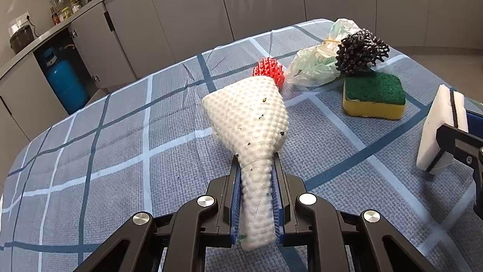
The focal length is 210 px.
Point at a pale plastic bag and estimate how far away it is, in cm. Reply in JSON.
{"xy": [313, 67], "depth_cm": 24.4}
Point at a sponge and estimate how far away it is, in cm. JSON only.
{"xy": [370, 95], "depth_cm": 19.1}
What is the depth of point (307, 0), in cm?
99.8
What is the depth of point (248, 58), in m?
0.343
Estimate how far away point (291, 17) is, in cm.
107.1
